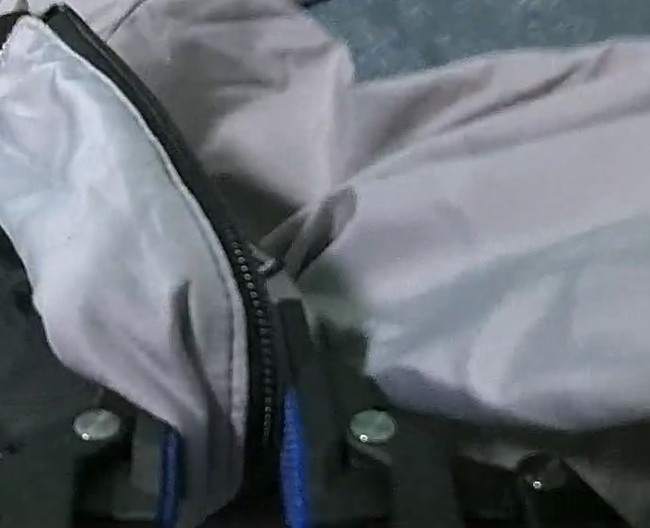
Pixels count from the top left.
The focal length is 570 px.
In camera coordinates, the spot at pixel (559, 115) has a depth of 15.6 centimetres.
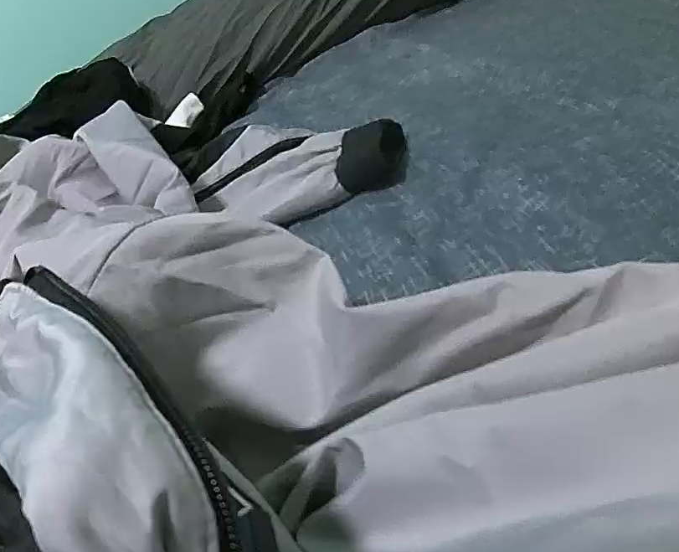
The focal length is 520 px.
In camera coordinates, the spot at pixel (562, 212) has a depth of 26.4 centimetres.
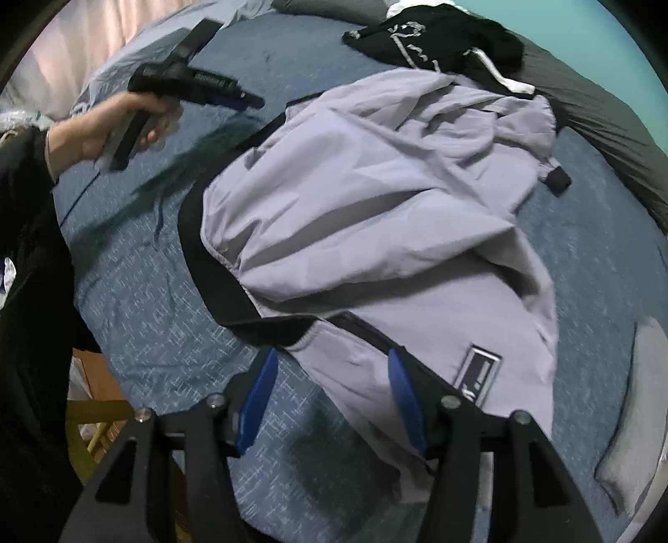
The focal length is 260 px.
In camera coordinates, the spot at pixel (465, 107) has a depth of 28.1 centimetres.
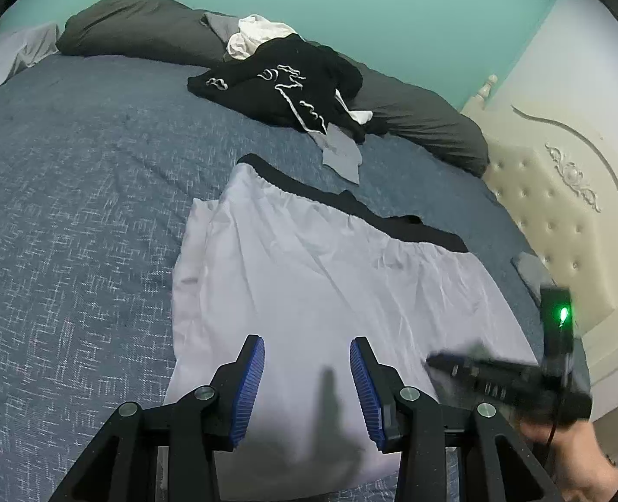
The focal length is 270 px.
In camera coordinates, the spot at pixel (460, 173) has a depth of 101.0 centimetres.
